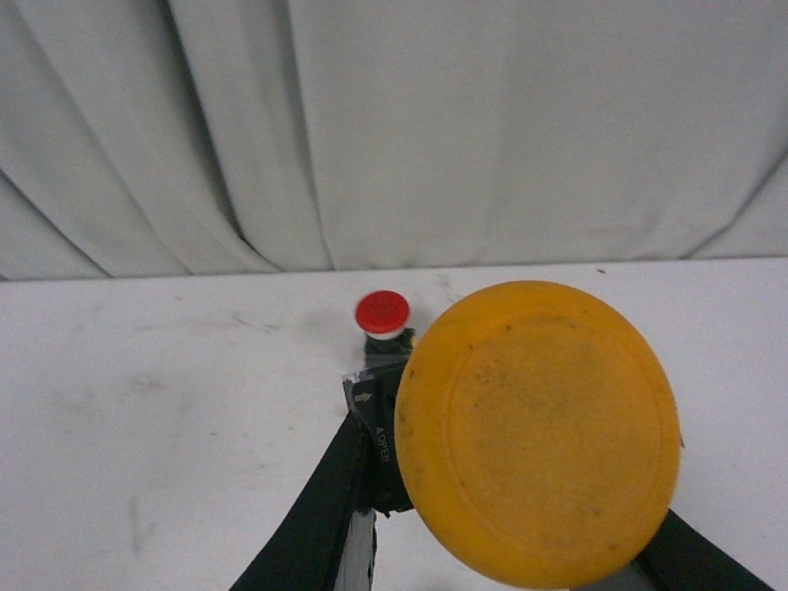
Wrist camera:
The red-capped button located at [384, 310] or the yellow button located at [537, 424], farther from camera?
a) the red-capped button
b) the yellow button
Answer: a) the red-capped button
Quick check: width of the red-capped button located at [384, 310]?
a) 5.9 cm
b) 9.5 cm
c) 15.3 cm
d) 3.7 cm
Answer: d) 3.7 cm
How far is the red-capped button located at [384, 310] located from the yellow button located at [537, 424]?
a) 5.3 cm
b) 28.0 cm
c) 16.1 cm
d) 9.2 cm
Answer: b) 28.0 cm
